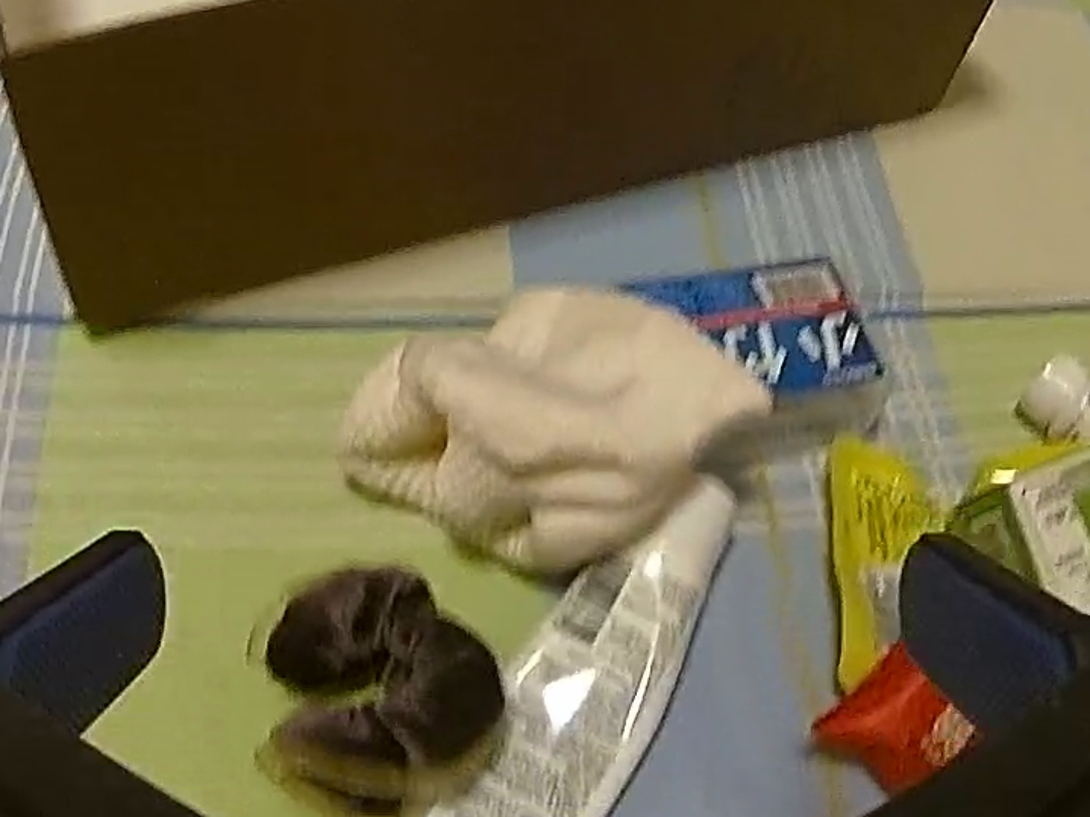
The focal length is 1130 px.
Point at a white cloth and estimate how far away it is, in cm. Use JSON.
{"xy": [552, 431], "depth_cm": 26.8}
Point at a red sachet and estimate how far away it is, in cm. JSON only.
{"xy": [901, 726], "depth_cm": 25.8}
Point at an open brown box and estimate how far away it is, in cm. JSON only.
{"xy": [507, 128], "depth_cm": 33.6}
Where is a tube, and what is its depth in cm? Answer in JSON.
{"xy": [613, 673], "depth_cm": 27.6}
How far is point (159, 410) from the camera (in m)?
0.32
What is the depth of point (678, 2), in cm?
32.2
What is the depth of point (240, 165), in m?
0.30
